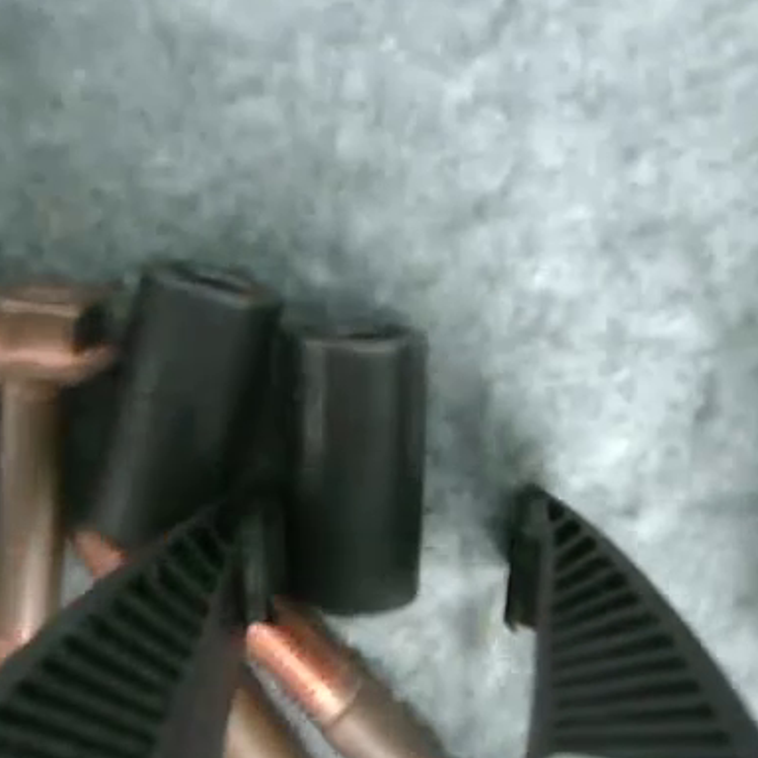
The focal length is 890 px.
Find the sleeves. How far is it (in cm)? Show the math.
Pixel: (354, 462)
Endpoints: (356, 316), (356, 614)
Apparent span = 614 − 316 = 298 px
Real span ≈ 3.8 cm
Distance = focal length × real span ÷ apparent span = 890 × 3.8 ÷ 298 = 11.3 cm
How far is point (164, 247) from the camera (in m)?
0.115
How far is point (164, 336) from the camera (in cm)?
10.3
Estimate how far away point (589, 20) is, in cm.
10.7
